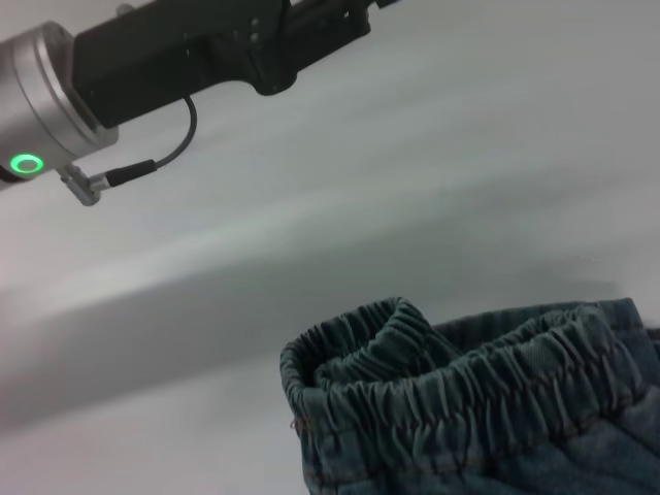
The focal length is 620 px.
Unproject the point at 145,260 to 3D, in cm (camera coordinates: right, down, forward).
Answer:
(-11.8, 0.7, 39.0)

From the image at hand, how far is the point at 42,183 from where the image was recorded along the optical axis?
1.388ft

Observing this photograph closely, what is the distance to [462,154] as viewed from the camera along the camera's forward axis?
1.316 ft

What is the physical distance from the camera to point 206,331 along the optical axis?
36.5 centimetres

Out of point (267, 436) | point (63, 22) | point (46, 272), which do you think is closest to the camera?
point (267, 436)

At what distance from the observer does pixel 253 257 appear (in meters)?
0.383

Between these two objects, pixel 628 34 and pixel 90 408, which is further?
pixel 628 34

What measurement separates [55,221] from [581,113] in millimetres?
347

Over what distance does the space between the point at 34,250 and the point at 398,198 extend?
233mm

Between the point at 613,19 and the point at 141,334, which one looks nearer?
the point at 141,334

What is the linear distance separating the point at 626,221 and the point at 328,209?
6.96 inches

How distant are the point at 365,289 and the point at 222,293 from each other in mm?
86

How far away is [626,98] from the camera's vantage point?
407mm

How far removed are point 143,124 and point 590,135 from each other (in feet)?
0.975

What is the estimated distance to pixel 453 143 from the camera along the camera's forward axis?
15.96 inches

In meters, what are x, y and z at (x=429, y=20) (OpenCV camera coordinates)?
(0.067, -0.166, 0.454)

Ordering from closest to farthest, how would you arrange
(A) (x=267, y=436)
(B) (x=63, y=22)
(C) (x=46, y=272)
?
(A) (x=267, y=436) → (C) (x=46, y=272) → (B) (x=63, y=22)

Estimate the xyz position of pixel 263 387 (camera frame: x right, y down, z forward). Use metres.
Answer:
(-0.040, 0.076, 0.347)

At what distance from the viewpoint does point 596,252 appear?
14.33 inches

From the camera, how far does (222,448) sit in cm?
33.6

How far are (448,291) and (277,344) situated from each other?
102 millimetres

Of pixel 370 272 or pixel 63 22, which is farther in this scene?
pixel 63 22

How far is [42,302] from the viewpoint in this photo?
0.384 metres
